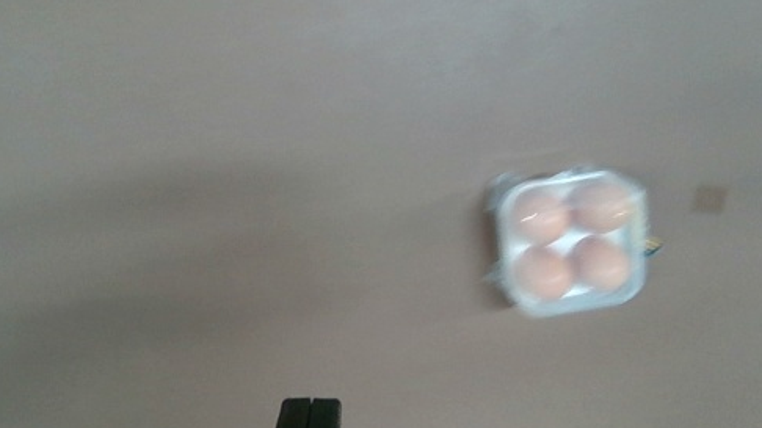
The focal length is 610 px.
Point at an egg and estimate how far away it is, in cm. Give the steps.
Position in the image: (541, 217)
Edge pixels: (513, 217), (569, 217)
Apparent size = 569 - 513 = 56 px
Physical size ≈ 4.1 cm
Depth = focal length · physical size / apparent size = 610 · 4.1 / 56 = 44.7 cm
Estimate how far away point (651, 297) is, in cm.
53.0
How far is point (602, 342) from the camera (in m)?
0.533
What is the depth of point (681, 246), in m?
0.525
